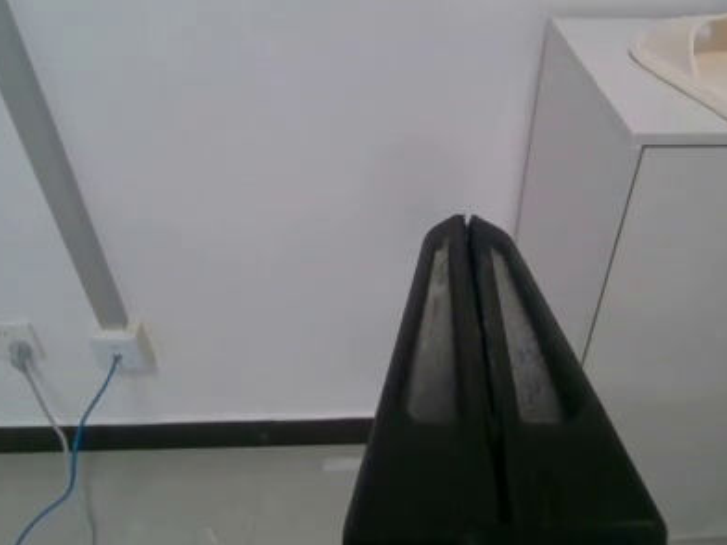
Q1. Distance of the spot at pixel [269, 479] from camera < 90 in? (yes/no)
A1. yes

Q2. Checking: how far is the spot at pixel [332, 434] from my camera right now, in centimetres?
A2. 103.0 cm

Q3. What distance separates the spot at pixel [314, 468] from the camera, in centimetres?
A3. 101.6 cm

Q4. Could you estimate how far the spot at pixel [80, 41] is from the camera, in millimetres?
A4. 621 mm

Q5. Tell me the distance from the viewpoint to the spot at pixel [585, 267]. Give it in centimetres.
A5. 50.5 cm

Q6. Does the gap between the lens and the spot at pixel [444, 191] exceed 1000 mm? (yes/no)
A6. no

